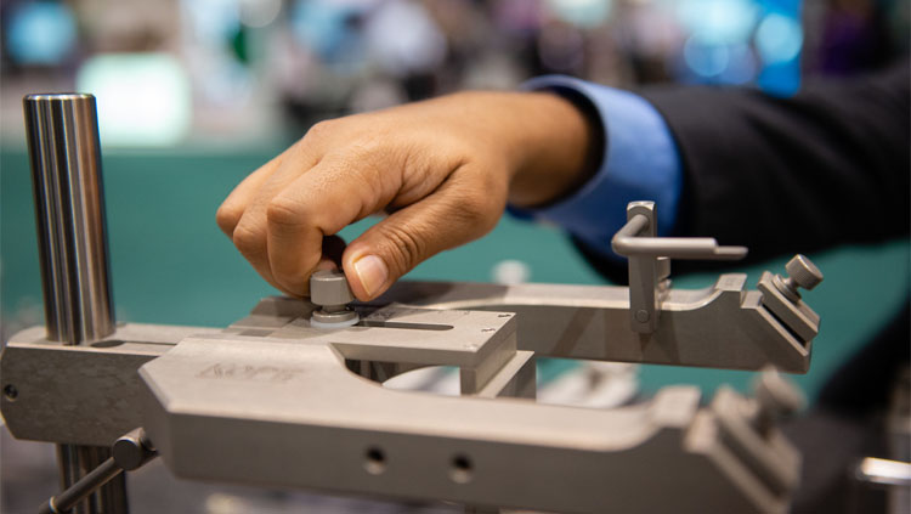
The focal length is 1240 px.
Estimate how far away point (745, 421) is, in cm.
40.6
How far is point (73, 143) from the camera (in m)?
0.526
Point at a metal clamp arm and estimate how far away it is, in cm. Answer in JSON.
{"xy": [669, 244], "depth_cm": 46.2}
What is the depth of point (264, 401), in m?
0.438
